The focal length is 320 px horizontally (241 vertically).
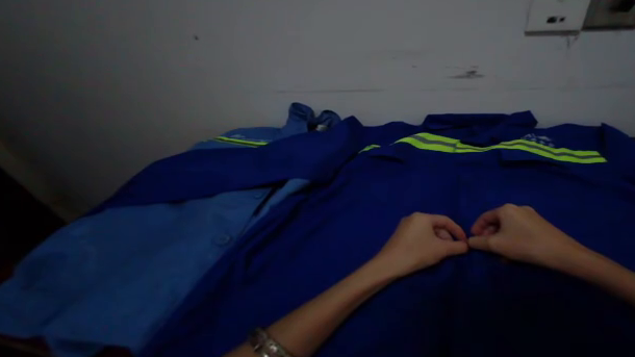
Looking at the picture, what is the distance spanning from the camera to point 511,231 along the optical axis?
0.299 m

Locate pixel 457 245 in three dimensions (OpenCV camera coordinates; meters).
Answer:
(0.153, 0.096, 0.341)

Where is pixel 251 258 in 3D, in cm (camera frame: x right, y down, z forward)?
(-7.0, 11.7, 40.9)

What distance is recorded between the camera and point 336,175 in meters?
0.527

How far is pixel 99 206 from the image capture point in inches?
23.71

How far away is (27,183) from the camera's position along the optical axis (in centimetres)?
146.7

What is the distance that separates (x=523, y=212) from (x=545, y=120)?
392 mm

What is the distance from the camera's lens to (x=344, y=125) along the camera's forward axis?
671 mm

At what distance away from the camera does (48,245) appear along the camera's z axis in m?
0.527

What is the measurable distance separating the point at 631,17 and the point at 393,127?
47.3 centimetres

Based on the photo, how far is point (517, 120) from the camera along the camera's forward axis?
0.559m

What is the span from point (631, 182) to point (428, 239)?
344 millimetres

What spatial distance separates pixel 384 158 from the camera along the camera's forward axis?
1.811ft

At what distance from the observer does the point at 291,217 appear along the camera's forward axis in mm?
452

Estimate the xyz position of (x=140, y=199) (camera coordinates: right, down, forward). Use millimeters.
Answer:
(-272, 38, 589)

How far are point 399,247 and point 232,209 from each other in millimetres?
258

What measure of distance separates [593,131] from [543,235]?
419 millimetres

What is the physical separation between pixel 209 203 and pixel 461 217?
365 mm
